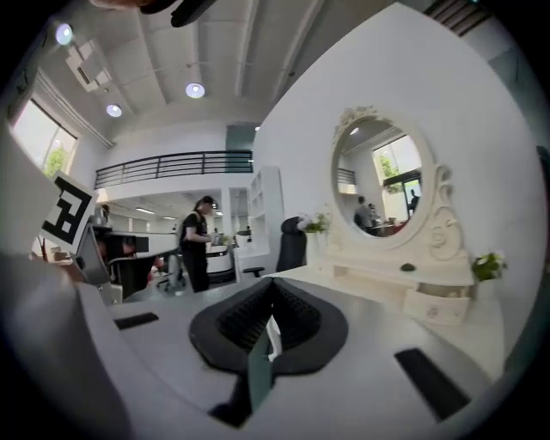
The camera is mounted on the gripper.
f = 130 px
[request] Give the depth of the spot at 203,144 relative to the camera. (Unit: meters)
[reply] Somewhere near 3.486 meters.
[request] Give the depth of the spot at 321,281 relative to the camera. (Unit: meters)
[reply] Somewhere near 0.587 meters.
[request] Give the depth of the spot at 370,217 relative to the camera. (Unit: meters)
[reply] Somewhere near 0.558 meters.
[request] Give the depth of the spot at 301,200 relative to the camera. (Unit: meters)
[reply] Somewhere near 1.224 meters.
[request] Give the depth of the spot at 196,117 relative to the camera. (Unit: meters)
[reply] Somewhere near 3.385 meters.
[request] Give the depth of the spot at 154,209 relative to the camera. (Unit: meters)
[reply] Somewhere near 3.908 meters.
